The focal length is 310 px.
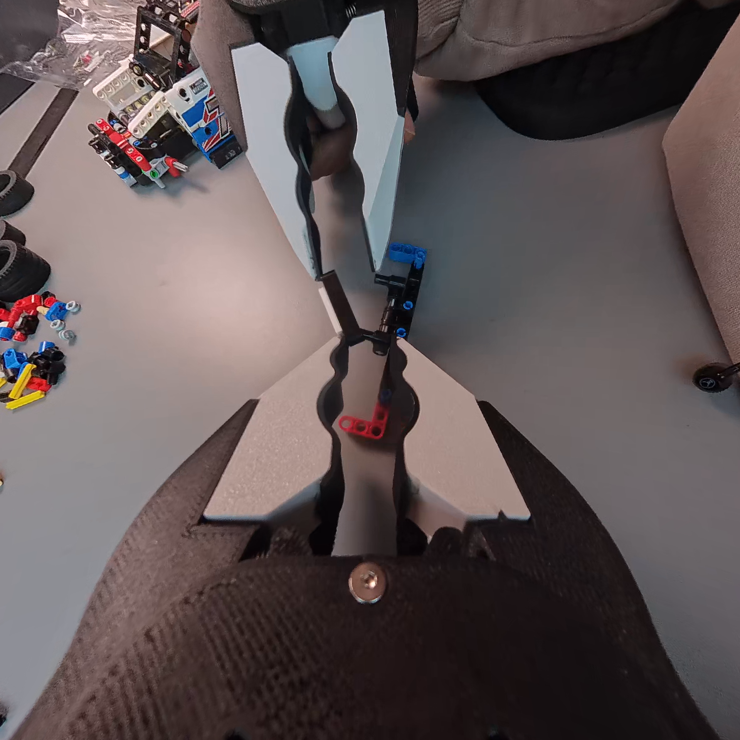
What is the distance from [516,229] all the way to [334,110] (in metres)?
0.127

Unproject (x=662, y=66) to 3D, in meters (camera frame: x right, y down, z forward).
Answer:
(0.190, -0.197, 0.201)

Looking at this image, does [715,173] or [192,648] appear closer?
[192,648]

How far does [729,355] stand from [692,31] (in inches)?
8.90

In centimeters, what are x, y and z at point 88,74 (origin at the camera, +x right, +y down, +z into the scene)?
(-29.8, -31.3, 32.9)

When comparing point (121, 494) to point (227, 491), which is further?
point (121, 494)

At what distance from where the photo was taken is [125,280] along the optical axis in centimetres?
23.2

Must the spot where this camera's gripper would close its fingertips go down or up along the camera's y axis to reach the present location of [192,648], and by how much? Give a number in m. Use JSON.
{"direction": "down", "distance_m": 0.053}

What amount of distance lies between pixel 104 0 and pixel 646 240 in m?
0.535

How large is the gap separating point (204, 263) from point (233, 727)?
24.7 centimetres

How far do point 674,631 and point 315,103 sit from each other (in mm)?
286

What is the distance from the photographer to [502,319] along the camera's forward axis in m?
0.176

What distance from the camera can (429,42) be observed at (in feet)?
0.627

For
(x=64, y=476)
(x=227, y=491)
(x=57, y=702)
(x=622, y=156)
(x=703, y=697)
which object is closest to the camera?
(x=57, y=702)

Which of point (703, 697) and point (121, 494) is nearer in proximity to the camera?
point (703, 697)

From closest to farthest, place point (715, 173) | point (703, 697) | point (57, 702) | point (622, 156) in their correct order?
point (57, 702) → point (703, 697) → point (715, 173) → point (622, 156)

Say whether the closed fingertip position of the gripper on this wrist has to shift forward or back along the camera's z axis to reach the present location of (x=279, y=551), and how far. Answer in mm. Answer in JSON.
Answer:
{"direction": "back", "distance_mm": 96}

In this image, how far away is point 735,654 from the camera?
0.371ft

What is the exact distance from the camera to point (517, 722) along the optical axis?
1.48 inches

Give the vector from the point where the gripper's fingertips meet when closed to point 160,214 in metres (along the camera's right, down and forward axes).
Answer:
(-0.171, -0.112, 0.101)

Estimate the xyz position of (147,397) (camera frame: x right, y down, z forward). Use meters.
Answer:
(-0.138, 0.017, 0.192)

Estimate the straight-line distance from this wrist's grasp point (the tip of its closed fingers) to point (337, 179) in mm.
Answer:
159

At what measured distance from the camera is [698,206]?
0.163m

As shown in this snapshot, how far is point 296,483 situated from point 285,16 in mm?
189

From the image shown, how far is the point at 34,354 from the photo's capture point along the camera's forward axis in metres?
0.210

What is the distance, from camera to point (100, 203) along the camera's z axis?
0.887ft

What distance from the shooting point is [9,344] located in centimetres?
22.5
